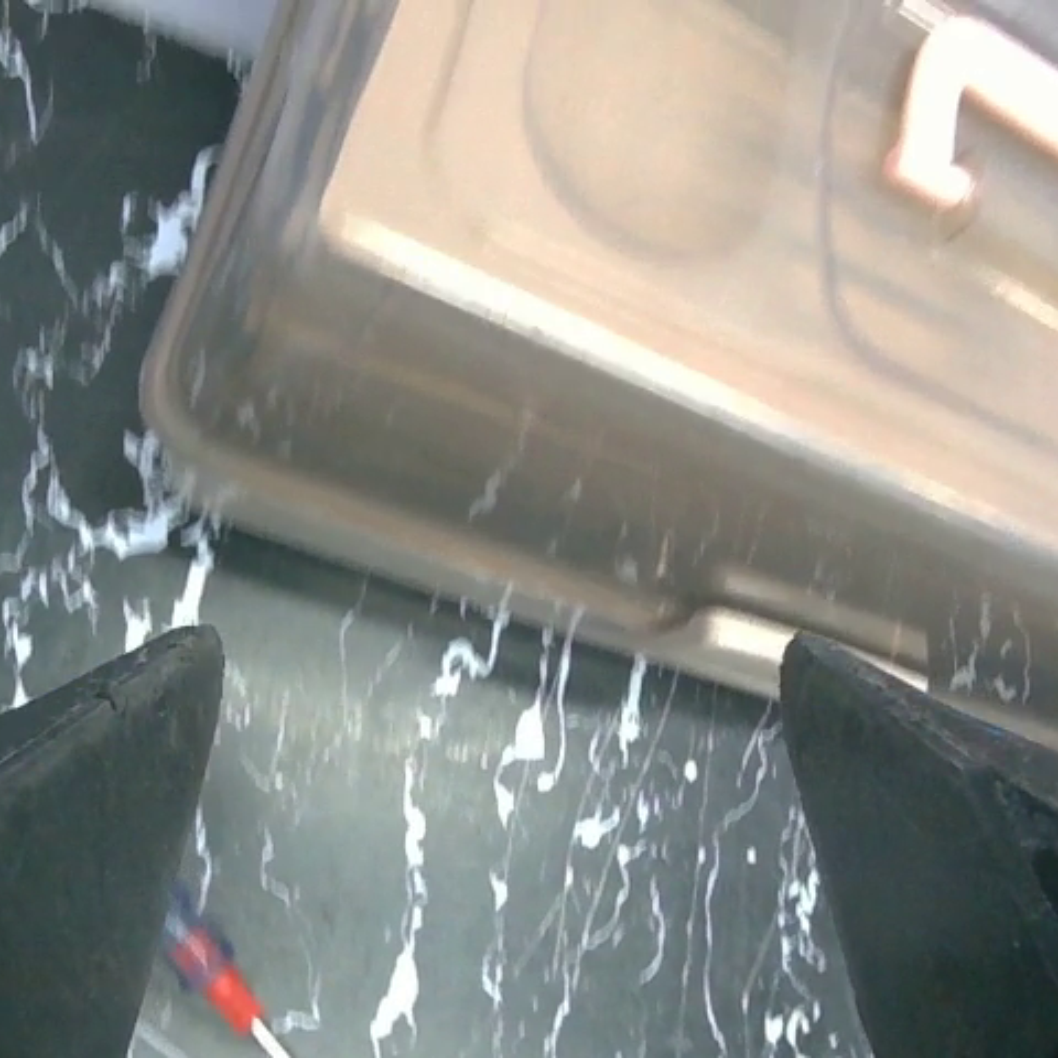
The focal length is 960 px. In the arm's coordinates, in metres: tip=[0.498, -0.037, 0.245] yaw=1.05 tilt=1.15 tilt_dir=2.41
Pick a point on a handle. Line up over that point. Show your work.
Handle: at (973, 60)
Spot straight below the gripper: (245, 715)
Offset right in the image ≈ 0.142 m
Offset up in the image ≈ 0.164 m
Image right, in the arm's axes = (cos(yaw), sin(yaw)) = (cos(1.05), sin(1.05)) = (0.498, 0.867)
Image up, in the arm's axes = (-sin(yaw), cos(yaw)) = (-0.867, 0.498)
Move = offset right × image right + offset up × image up = 0.142 × (0.498, 0.867) + 0.164 × (-0.867, 0.498) = (-0.071, 0.205) m
Target = tip + move = (0.498, -0.037) + (-0.071, 0.205) = (0.427, 0.168) m
Distance to move = √((-0.071)² + 0.205²) = 0.217 m
Lined up to begin with (within 0.02 m)? 0.217 ≥ 0.02, so no
